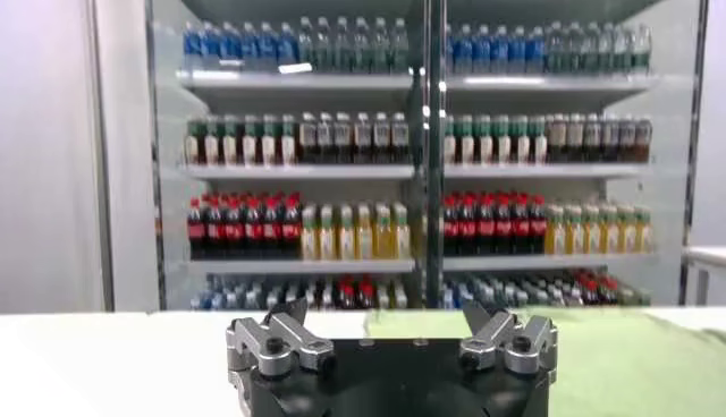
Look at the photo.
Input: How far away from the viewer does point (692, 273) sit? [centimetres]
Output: 129 centimetres
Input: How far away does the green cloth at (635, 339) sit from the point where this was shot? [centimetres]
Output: 53 centimetres
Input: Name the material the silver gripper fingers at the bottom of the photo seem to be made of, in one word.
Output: Metal
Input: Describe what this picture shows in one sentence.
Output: A robot gripper with silver fingers points over a white surface partly covered by something light green, facing shelves lined with rows of bottled drinks.
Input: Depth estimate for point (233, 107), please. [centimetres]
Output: 135 centimetres
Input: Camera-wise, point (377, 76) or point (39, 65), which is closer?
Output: Point (377, 76)
